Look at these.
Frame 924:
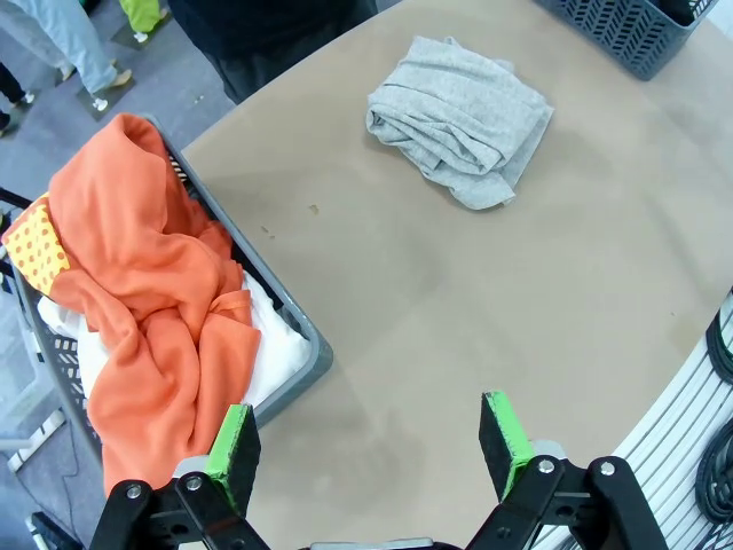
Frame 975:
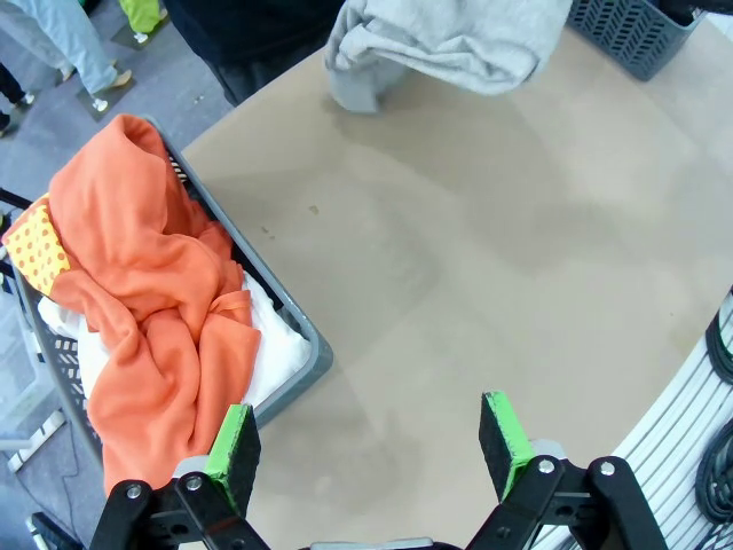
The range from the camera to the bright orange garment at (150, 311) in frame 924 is 28.8 centimeters.
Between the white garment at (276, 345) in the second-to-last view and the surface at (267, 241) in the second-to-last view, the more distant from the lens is the surface at (267, 241) in the second-to-last view.
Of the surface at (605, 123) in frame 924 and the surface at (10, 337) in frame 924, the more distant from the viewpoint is the surface at (10, 337) in frame 924.
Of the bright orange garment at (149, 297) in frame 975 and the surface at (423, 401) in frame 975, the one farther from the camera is the surface at (423, 401) in frame 975.
